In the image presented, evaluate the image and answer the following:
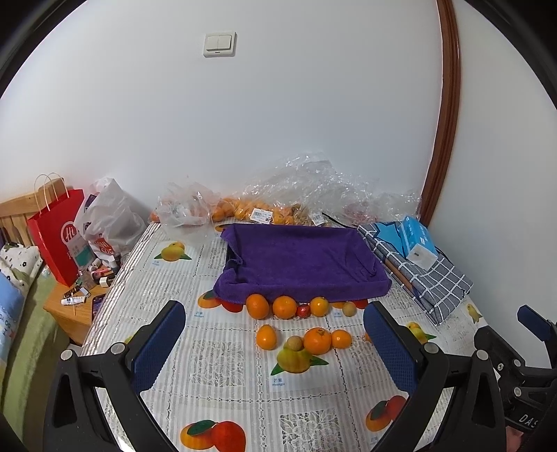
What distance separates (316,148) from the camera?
1.990 feet

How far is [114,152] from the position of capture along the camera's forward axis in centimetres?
52.6

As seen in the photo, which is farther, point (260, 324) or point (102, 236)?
point (102, 236)

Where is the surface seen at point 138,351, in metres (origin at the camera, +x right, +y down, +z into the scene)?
(-0.053, 0.043, 0.063)

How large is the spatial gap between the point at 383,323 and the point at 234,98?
63.0 centimetres

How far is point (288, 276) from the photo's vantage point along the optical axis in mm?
433

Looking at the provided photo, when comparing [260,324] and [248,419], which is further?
[260,324]

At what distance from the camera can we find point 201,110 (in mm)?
508

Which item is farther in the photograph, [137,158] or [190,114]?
[137,158]

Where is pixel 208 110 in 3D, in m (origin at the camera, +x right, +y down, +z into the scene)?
(-0.192, -0.379, 0.511)

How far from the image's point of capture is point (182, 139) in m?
0.548

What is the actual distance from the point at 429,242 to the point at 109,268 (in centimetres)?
99.9

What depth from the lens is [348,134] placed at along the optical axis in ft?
1.915

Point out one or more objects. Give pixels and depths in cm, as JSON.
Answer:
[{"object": "fruit", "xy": [303, 311], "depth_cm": 34.8}, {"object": "purple-lined tray", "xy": [303, 261], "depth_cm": 48.0}]

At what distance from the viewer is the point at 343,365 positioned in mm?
276

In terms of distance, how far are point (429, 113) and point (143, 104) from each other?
3.190 feet

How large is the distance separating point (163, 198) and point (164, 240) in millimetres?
117

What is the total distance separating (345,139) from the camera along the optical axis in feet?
1.944
